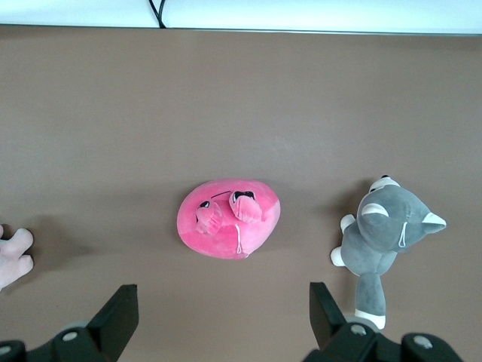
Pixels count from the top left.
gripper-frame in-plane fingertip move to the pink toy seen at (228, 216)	left by 1 centimeter / down by 3 centimeters
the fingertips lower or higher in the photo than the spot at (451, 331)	higher
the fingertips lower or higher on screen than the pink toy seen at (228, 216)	lower
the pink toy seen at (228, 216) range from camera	46 centimeters
